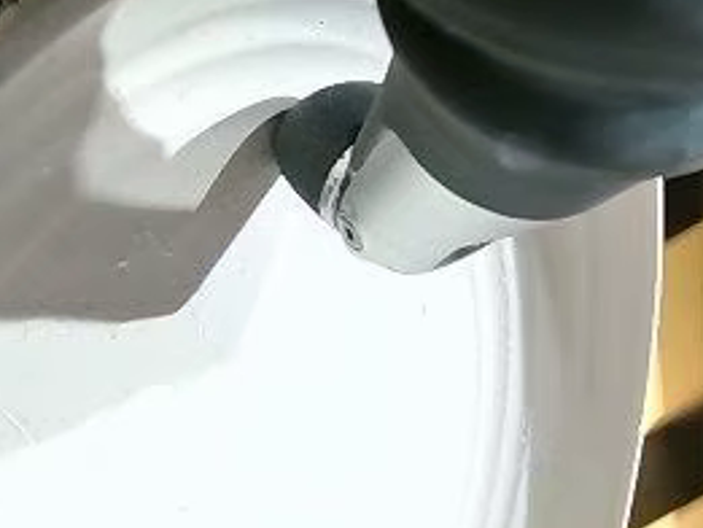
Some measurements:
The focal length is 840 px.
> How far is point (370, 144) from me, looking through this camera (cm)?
Approx. 9.3 centimetres
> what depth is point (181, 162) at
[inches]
Approx. 4.1 inches
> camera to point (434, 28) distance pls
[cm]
Approx. 6.2 centimetres
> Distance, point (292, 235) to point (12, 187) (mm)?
Approx. 59 millimetres
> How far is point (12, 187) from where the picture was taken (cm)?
Approx. 7.8 centimetres
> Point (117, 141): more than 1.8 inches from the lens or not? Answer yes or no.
Yes
